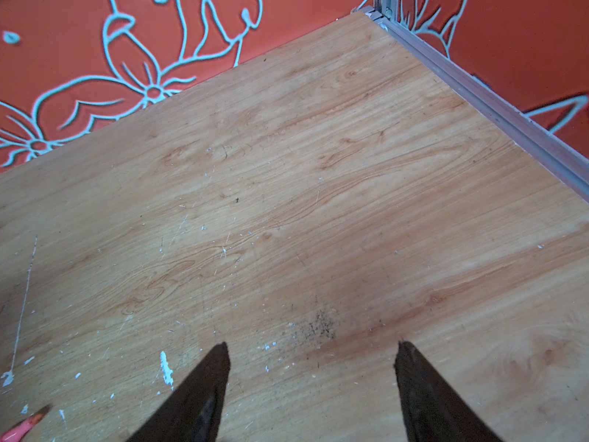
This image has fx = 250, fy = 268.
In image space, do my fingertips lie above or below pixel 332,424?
In the photo, the fingertips are above pixel 332,424.
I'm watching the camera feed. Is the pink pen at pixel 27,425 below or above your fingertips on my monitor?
The pink pen at pixel 27,425 appears below the fingertips in the picture.
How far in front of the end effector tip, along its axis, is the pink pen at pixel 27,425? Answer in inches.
Still 2.0 inches.
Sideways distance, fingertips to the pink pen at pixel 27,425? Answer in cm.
23.7 centimetres to the left.
